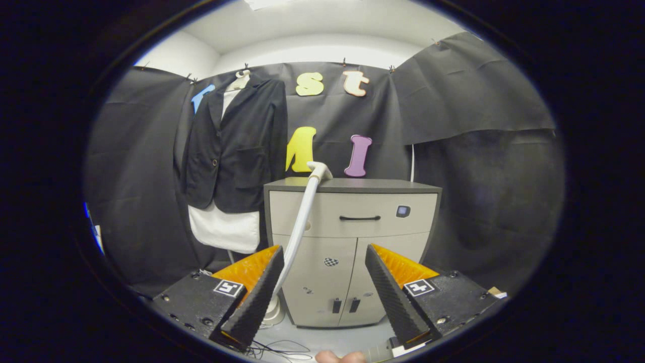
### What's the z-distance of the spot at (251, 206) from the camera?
49.6 centimetres.

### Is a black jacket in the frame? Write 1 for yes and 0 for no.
1

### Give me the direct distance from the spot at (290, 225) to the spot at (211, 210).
31.3 centimetres.

